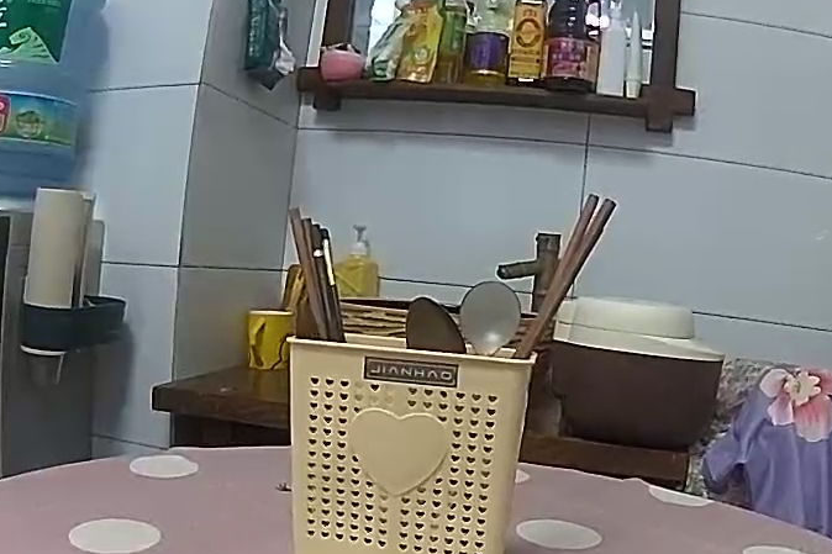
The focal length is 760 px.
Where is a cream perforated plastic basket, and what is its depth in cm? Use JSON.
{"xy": [406, 442], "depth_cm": 43.1}
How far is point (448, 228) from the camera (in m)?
1.469
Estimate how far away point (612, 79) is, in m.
1.307
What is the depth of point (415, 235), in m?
1.481
